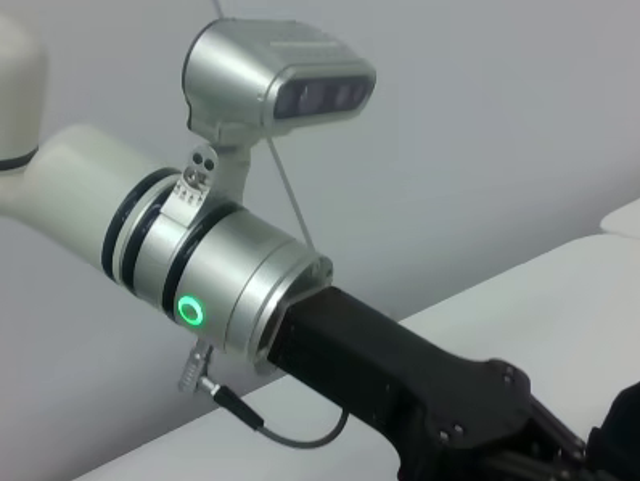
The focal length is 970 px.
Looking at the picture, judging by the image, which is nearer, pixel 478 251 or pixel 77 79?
pixel 77 79

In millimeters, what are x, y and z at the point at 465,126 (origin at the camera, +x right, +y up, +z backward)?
(122, 96, -830)

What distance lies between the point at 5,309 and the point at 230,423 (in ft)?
0.633

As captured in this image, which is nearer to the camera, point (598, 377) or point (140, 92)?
point (598, 377)

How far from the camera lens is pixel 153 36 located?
0.746 metres

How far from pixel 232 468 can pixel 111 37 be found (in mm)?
335

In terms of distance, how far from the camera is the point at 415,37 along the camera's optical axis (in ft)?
2.629

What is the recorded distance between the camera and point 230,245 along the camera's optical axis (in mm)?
440

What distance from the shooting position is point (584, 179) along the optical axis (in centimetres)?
86.9

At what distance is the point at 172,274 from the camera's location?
1.446ft

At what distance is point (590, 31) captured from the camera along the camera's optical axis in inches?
32.98

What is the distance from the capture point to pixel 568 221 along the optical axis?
0.873 meters

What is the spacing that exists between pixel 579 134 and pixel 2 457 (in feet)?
1.793

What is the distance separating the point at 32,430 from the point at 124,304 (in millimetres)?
120

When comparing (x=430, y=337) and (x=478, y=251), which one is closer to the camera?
(x=430, y=337)

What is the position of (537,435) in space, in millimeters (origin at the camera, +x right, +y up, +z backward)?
(90, -81, -412)

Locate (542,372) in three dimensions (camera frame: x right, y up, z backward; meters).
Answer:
(0.137, -0.082, -0.616)

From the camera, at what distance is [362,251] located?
0.836m

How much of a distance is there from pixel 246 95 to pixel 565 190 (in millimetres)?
515

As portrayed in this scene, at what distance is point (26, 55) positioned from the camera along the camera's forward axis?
449 mm

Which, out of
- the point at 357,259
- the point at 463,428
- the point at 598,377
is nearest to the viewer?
the point at 463,428

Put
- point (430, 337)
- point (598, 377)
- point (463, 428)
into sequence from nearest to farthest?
point (463, 428) → point (598, 377) → point (430, 337)

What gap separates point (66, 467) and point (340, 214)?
30.2 cm
